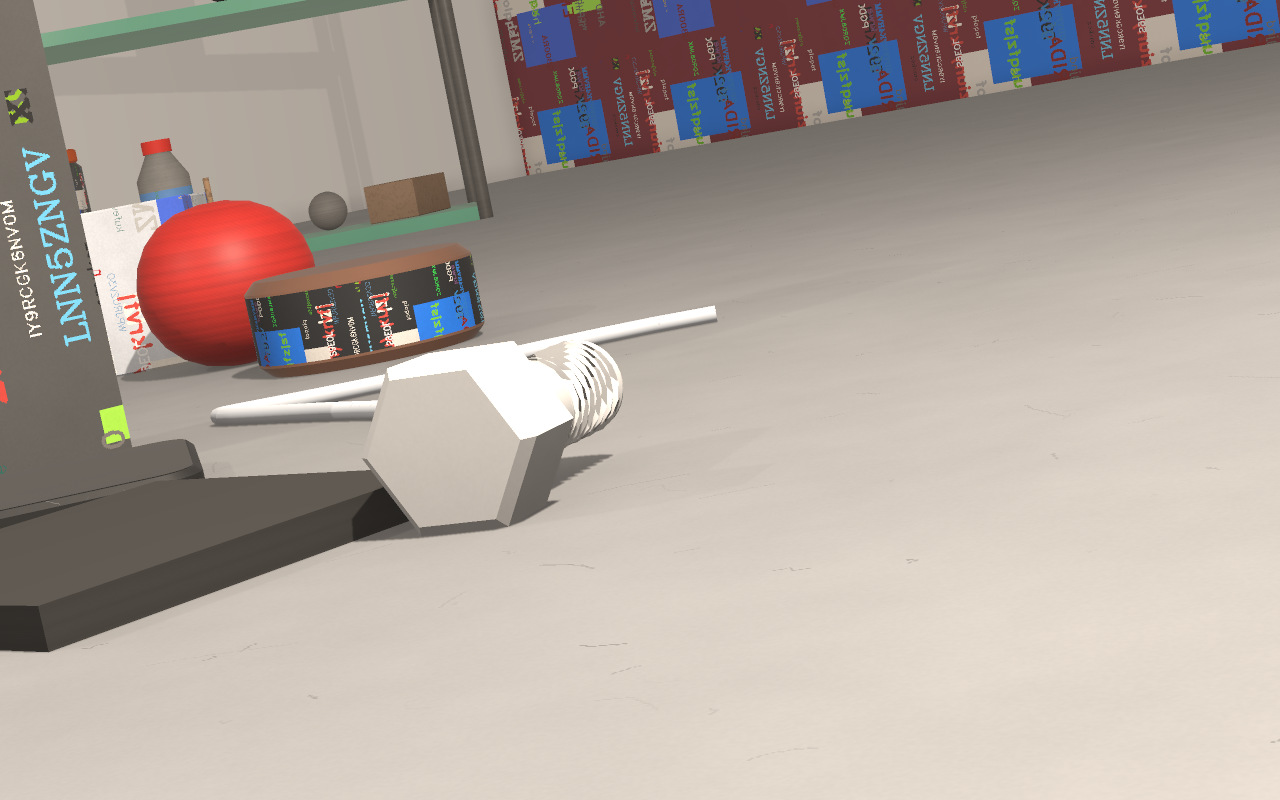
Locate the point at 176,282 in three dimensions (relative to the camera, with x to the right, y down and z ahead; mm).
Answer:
(-182, -46, 822)

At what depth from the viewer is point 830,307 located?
64.4cm

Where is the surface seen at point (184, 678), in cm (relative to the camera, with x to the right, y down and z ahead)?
(-6.6, 4.0, 30.2)

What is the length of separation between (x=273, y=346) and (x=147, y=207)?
190 millimetres

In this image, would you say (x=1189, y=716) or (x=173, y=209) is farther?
(x=173, y=209)

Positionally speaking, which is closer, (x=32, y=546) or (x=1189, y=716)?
(x=1189, y=716)

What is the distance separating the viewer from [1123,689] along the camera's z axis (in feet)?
0.706

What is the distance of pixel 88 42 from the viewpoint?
2.136 meters

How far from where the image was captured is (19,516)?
1.528 ft

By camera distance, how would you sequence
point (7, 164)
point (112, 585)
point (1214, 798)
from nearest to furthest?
point (1214, 798) → point (112, 585) → point (7, 164)

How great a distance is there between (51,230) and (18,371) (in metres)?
0.041

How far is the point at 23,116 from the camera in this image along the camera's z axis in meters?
0.586

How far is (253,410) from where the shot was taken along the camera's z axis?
618mm

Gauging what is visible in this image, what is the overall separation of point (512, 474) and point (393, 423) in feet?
0.080

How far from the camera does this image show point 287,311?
74.4 cm

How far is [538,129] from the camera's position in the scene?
4.641 meters

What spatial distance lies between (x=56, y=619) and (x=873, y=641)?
152mm

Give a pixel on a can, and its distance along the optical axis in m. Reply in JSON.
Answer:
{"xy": [364, 310], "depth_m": 0.738}
